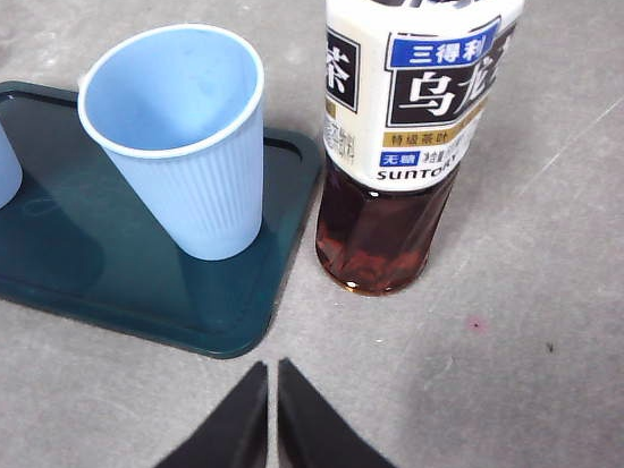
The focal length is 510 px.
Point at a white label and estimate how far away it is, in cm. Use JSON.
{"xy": [409, 86], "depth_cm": 16.5}
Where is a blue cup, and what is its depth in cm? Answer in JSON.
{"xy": [171, 100], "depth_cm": 28.0}
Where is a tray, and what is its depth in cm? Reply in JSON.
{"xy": [75, 249], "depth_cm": 32.0}
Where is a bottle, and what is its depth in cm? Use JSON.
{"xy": [415, 51], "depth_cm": 15.4}
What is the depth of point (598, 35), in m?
0.39
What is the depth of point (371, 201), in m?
0.22
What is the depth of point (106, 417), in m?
0.27
